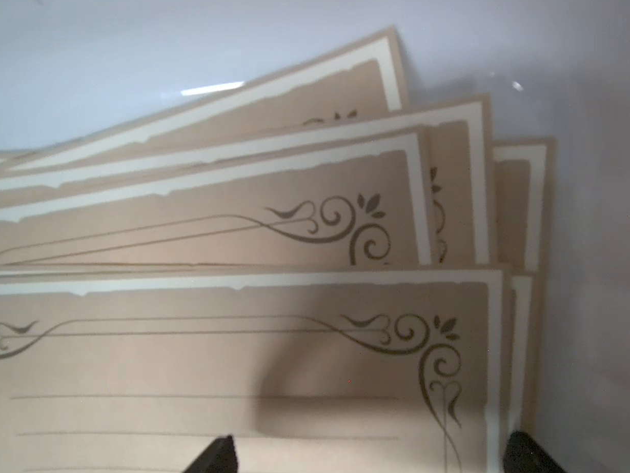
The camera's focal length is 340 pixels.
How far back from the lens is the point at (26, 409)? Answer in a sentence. Along the camera's viewing axis, the point at (26, 409) is 12.1 centimeters out.
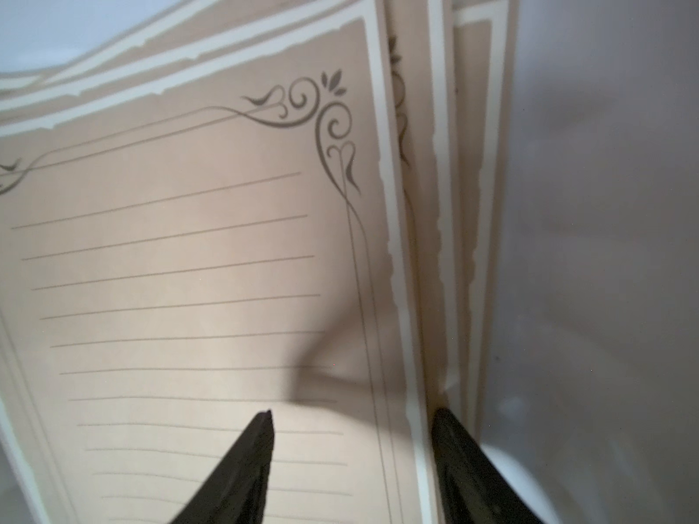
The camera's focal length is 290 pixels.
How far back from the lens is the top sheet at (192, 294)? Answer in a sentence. Along the camera's viewing axis, the top sheet at (192, 294) is 10.2 centimeters out.
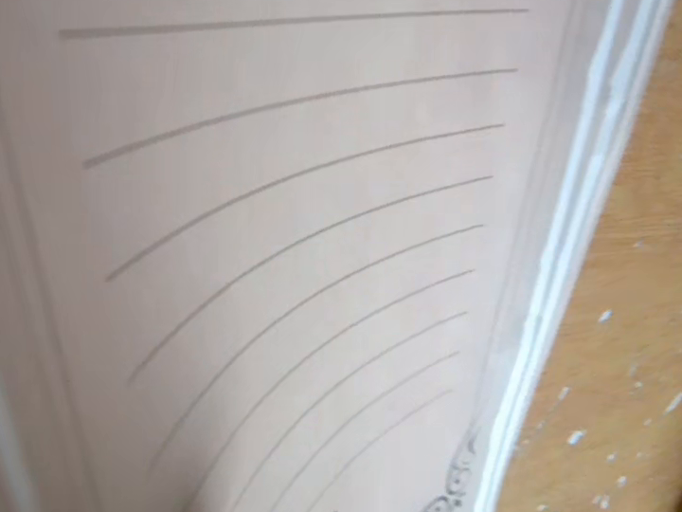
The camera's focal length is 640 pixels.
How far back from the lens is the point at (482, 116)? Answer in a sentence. Along the camera's viewing axis, the point at (482, 116) is 15.1 centimeters out.
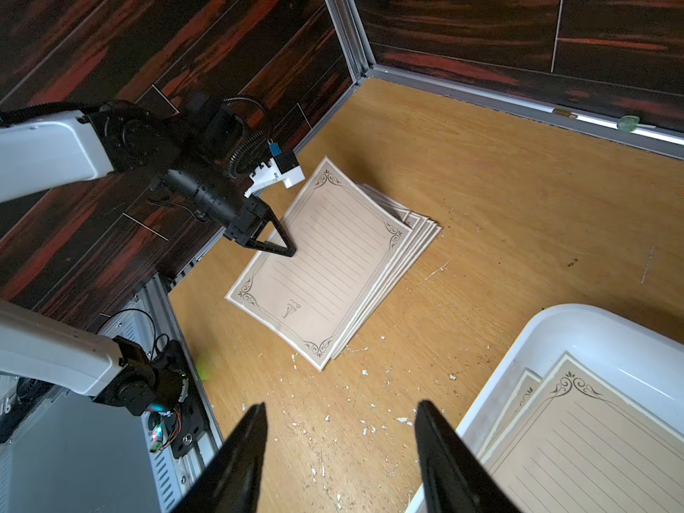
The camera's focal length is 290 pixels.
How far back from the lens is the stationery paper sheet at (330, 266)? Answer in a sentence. Along the camera's viewing axis, the stationery paper sheet at (330, 266) is 49.4 centimeters out.
